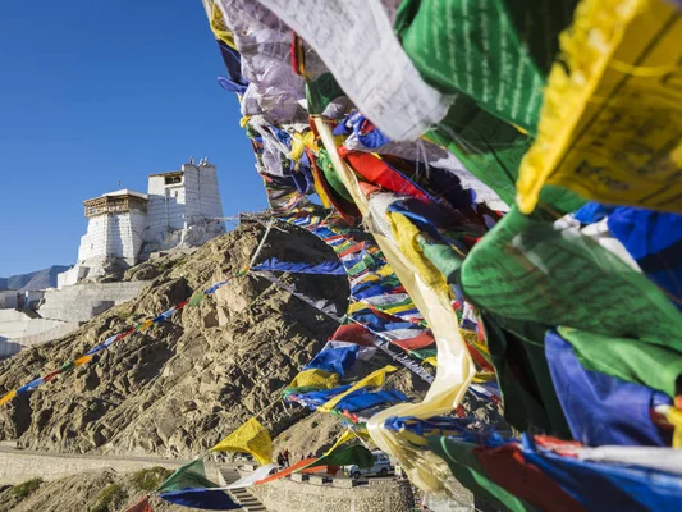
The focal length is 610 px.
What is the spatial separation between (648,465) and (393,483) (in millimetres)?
12121

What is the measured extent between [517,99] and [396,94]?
0.51 m

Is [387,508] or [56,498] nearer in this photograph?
[387,508]

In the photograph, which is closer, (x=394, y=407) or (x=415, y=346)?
(x=394, y=407)

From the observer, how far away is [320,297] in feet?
76.2

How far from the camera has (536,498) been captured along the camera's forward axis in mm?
2494

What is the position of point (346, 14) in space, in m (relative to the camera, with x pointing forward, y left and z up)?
(2.60, -0.02, 1.02)

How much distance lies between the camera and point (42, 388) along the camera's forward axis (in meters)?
23.8

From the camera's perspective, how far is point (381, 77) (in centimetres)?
237

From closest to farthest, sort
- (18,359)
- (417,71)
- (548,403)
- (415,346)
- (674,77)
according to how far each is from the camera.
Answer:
(674,77) < (417,71) < (548,403) < (415,346) < (18,359)

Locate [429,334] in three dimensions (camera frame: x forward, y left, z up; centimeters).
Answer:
(746, -108, -96)

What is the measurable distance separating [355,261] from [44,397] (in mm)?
18794

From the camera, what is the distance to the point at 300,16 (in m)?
2.86

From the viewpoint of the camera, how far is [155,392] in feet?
70.8

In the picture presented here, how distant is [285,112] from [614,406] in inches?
156

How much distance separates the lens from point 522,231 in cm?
201

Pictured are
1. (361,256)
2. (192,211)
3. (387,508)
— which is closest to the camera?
(361,256)

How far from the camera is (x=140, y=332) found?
2441 cm

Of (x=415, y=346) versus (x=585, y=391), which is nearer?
(x=585, y=391)

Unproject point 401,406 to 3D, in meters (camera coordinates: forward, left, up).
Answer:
(4.43, -0.44, -1.09)

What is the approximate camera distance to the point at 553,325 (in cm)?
251

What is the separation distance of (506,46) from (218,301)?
2306cm

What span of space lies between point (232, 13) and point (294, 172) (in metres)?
3.62
